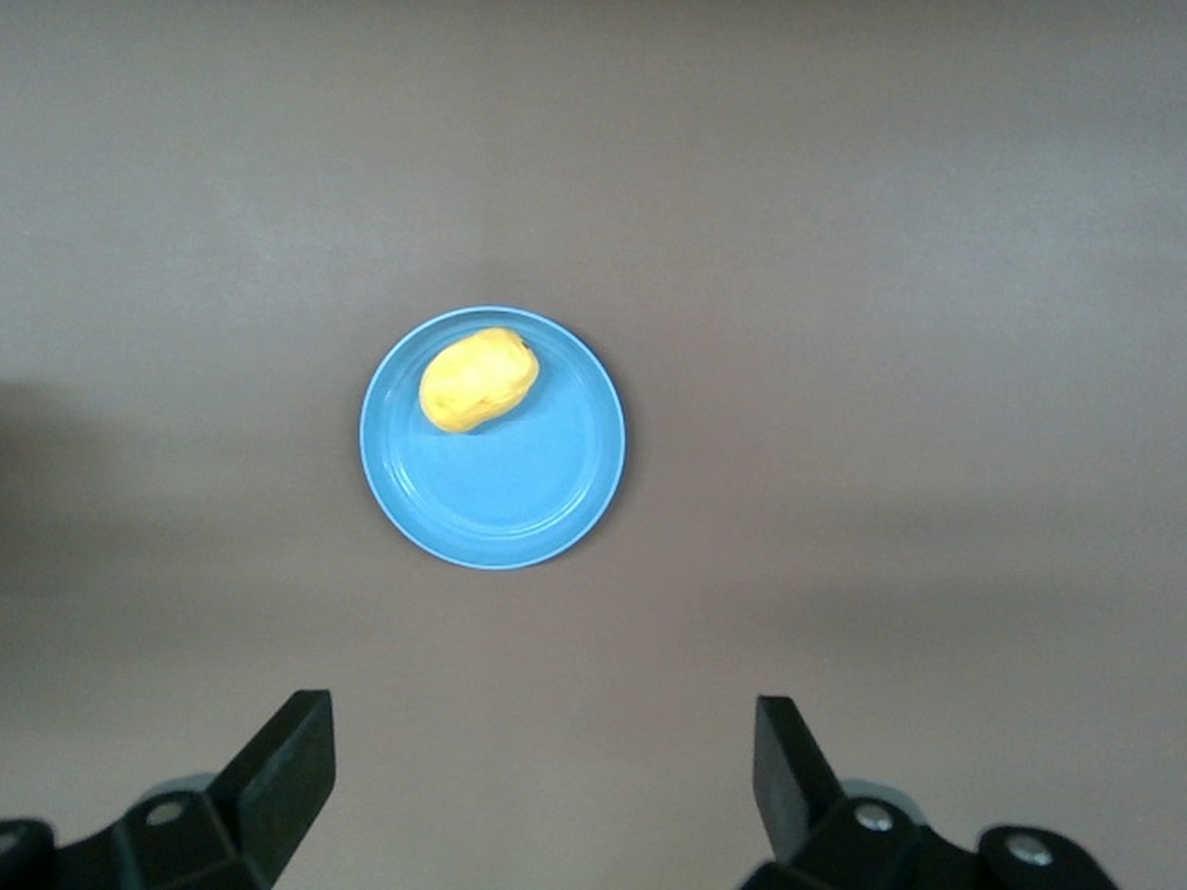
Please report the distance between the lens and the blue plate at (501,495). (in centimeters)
56.0 centimeters.
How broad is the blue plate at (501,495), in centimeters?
20.0 centimeters.
